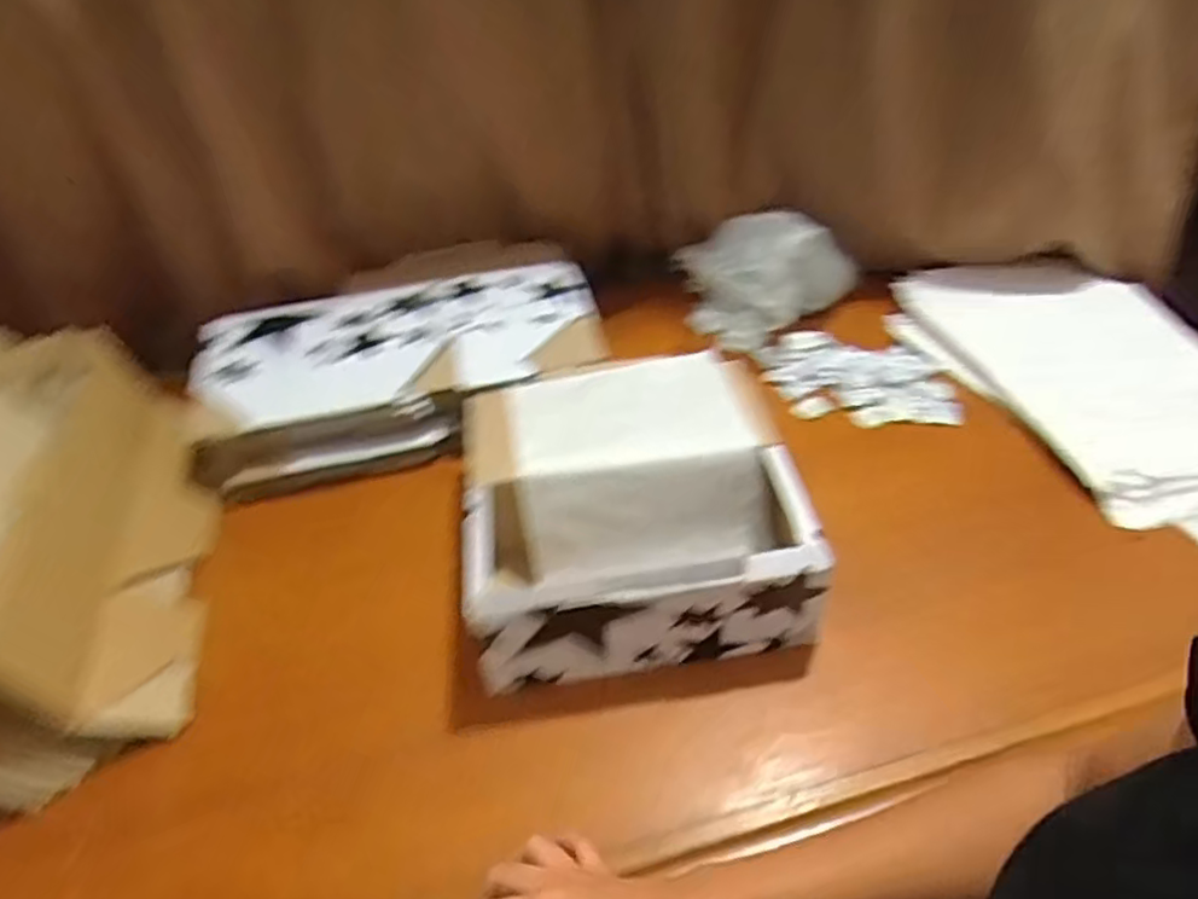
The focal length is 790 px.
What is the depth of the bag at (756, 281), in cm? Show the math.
Opposite edges: (689, 322), (834, 236)
True size ≈ 21.1 cm
Apparent size = √((834 - 689)² + (322 - 236)²) = 169 px
Distance = focal length × true size / apparent size = 790 × 21.1 / 169 = 98.6 cm
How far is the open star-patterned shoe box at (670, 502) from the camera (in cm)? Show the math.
Opposite edges: (460, 558), (834, 558)
True size ≈ 34.7 cm
Apparent size = 834 - 460 = 374 px
Distance = focal length × true size / apparent size = 790 × 34.7 / 374 = 73.3 cm
